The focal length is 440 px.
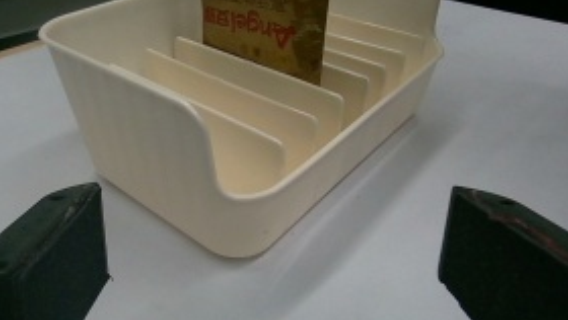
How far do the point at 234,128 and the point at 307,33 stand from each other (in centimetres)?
8.1

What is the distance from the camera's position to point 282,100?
0.894 ft

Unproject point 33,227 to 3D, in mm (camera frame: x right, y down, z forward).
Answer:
(-43, 12, 71)

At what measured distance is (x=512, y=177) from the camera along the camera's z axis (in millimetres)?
296

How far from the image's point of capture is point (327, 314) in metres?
0.201

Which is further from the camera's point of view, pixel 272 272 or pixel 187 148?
pixel 272 272

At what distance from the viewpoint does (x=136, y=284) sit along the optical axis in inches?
8.08

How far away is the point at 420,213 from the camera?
0.262 meters

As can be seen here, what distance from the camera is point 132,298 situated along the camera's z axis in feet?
0.650

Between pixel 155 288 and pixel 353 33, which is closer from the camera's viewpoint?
pixel 155 288

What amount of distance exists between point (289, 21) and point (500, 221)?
0.206 meters

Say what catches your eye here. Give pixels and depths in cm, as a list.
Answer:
- tray (147,132): 19.6 cm
- packet (268,3): 26.5 cm

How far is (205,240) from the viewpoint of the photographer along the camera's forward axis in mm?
216

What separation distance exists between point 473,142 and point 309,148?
5.72 inches

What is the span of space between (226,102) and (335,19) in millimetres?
144

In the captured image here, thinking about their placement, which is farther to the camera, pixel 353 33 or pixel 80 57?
pixel 353 33

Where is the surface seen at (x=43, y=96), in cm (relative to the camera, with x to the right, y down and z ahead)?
(-19.9, -5.3, 34.7)

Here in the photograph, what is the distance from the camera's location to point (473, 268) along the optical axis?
91 mm
